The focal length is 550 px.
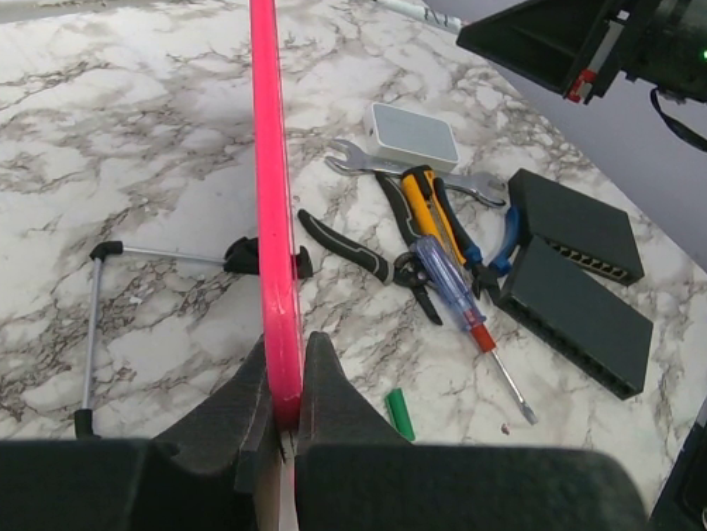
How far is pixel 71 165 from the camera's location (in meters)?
0.435

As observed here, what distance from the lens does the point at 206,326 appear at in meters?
0.409

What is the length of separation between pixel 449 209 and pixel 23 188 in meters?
0.389

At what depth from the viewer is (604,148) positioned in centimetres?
80.8

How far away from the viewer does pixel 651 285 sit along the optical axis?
0.684 m

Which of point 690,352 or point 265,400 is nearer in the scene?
point 265,400

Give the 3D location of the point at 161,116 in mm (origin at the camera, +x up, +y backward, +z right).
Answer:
(139, -505, -179)

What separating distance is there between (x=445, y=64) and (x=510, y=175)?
0.655 feet

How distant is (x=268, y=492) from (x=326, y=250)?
16.36 inches

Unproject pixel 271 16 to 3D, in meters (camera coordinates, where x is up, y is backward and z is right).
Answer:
(0.063, -0.138, -0.021)

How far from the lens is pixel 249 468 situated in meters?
0.070

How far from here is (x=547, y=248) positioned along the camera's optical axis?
59.2 centimetres

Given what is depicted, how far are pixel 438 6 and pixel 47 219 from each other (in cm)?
70.9

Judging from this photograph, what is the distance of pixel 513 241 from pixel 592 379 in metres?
0.157

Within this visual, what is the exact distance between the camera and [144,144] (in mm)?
479

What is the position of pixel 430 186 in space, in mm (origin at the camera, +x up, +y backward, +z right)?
(81, -575, 78)

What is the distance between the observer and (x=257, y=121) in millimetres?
118

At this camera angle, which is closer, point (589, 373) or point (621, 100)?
point (589, 373)

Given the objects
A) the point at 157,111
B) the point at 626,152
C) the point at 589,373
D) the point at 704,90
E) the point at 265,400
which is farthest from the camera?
the point at 626,152

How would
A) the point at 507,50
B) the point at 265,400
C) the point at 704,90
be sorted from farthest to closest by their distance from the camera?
the point at 507,50
the point at 704,90
the point at 265,400

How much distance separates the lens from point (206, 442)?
7.6 centimetres

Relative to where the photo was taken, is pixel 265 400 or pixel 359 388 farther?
pixel 359 388

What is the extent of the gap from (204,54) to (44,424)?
411mm
